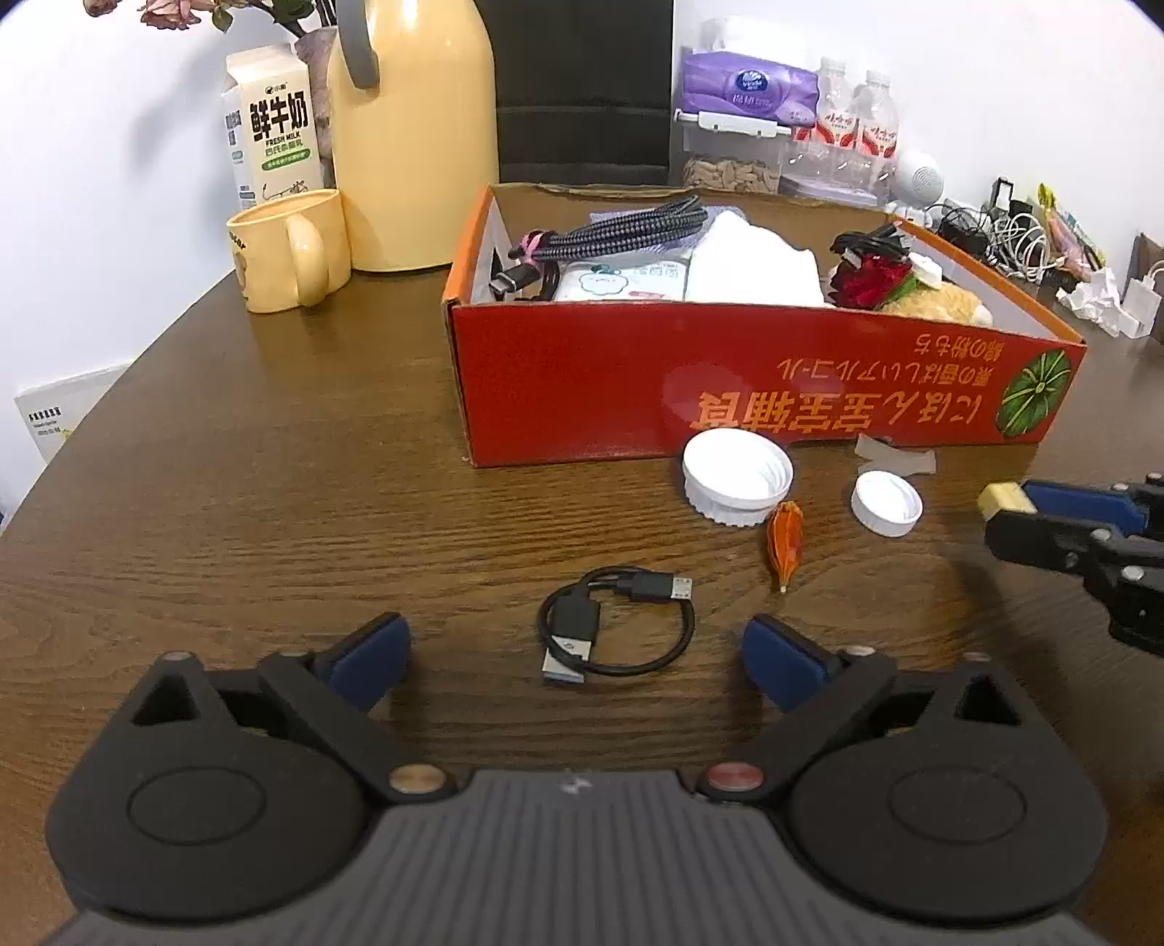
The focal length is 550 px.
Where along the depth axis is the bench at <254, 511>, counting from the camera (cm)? approx. 19.9 cm
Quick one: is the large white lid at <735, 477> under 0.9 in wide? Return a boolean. false
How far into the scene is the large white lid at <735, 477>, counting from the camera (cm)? approx. 19.3 cm
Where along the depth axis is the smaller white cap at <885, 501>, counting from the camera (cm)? approx. 19.1 cm
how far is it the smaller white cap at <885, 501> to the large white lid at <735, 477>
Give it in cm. approx. 6.5 cm
